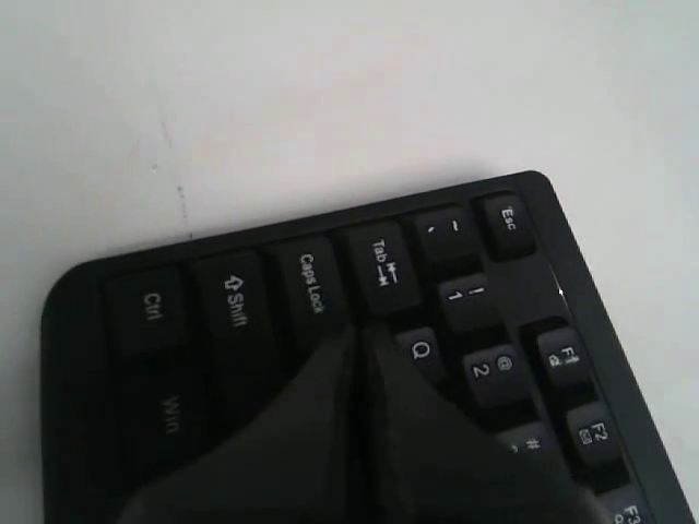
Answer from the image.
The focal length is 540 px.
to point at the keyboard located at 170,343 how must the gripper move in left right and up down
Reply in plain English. In the wrist camera view, aligning the jaws with the keyboard located at 170,343 takes a move of 1.6 inches to the left and 0.3 inches up.
